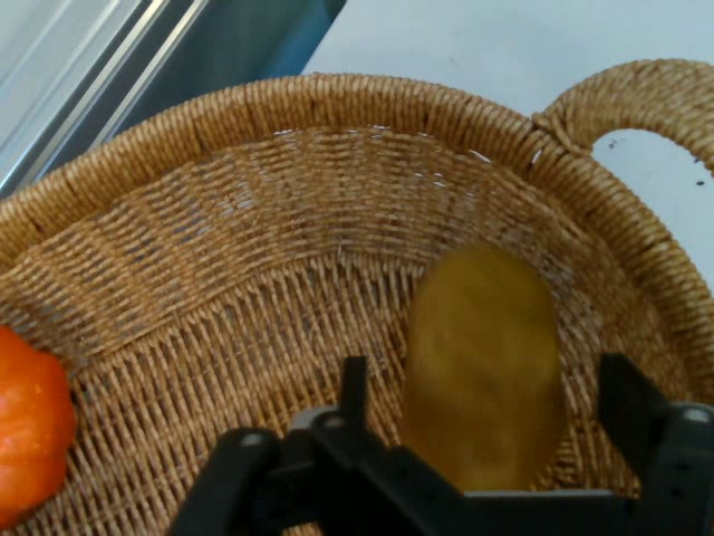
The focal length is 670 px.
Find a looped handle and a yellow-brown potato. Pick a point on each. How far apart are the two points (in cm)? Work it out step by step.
Looped handle: pixel (630, 106), depth ≈ 19.5 cm
Yellow-brown potato: pixel (482, 362), depth ≈ 24.7 cm
Difference in the image plane ≈ 8.7 cm
Depth difference = 24.7 − 19.5 = 5.2 cm
Total distance = √(difference in the image plane² + depth difference²) = √(8.7² + 5.2²) = 10.1 cm
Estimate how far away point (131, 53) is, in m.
0.425
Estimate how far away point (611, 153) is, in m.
0.321
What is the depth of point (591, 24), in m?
0.345
